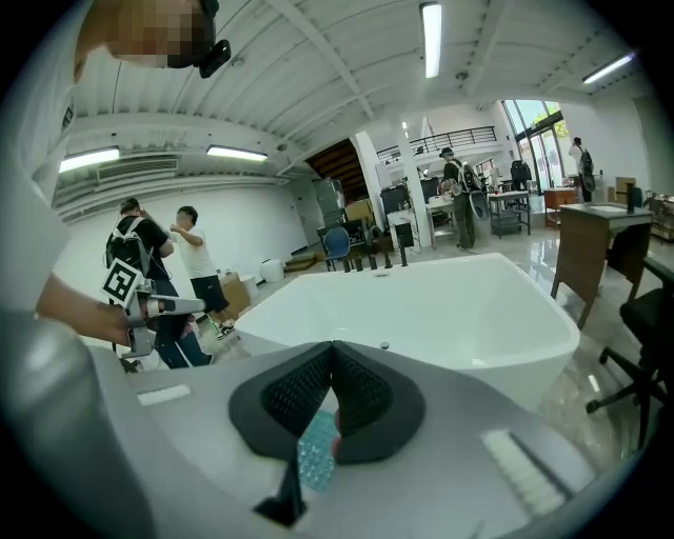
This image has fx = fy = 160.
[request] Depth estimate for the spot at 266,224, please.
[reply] Roughly 5.15 m.
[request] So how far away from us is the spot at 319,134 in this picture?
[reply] Roughly 3.65 m.
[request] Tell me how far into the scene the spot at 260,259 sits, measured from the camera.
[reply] Roughly 4.83 m.
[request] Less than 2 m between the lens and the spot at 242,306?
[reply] No.
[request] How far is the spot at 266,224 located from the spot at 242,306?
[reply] Roughly 3.00 m.
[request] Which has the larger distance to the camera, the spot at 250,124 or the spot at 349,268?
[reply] The spot at 250,124.
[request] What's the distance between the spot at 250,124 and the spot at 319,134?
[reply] Roughly 1.94 m.
